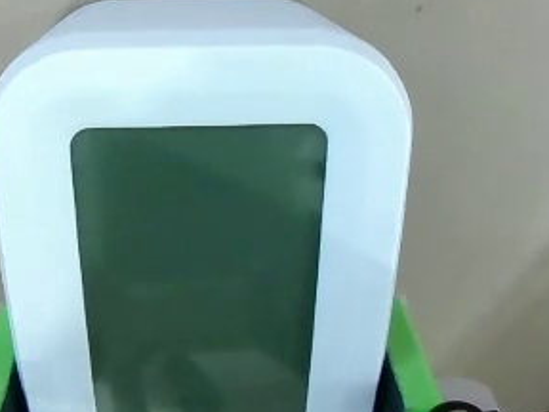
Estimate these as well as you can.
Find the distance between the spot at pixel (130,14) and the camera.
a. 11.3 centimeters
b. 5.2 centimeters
a
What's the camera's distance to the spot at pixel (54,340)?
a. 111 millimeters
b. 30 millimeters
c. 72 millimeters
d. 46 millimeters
a
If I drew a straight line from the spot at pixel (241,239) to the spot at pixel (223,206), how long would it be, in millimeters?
6 millimeters.
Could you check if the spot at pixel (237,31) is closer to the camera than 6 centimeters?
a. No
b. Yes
a
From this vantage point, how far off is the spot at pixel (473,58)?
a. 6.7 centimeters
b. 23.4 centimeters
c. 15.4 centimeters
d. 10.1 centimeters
c
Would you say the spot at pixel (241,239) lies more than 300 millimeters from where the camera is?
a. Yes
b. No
b
